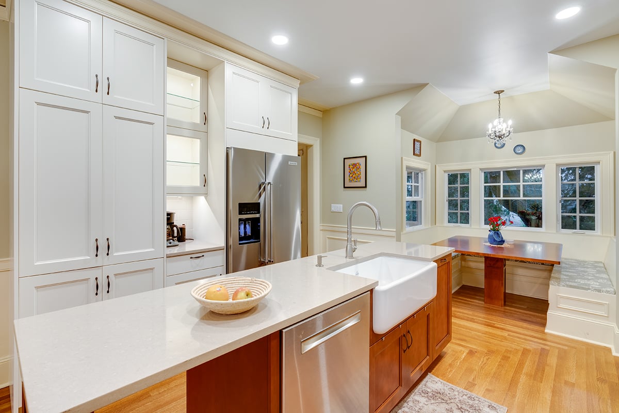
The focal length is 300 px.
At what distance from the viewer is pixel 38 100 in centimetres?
177

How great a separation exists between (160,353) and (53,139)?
171cm

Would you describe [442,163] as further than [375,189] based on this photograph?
Yes

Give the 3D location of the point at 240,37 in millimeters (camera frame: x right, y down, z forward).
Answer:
(-581, -1414, 2549)

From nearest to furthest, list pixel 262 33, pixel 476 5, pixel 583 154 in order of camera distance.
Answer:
pixel 476 5
pixel 262 33
pixel 583 154

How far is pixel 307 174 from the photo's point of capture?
4664mm

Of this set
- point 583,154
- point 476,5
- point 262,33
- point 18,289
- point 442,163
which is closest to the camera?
point 18,289

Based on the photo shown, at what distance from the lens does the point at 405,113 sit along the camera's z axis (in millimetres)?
3904

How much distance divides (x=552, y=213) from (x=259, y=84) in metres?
4.24

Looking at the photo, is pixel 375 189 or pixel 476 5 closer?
pixel 476 5

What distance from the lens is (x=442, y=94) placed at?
394cm

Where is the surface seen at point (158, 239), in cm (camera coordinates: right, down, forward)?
(-113, 24, 228)

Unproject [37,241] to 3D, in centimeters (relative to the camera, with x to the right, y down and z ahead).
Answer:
(-158, 21, 177)

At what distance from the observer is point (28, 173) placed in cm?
173

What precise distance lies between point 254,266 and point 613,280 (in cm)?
352

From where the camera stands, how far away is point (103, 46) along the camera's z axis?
2018mm

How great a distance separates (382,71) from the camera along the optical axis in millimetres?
3240

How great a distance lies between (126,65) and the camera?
2.12m

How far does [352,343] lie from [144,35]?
8.07 ft

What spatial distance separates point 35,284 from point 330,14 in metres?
2.59

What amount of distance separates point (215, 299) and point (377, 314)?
32.8 inches

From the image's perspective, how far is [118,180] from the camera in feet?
6.84
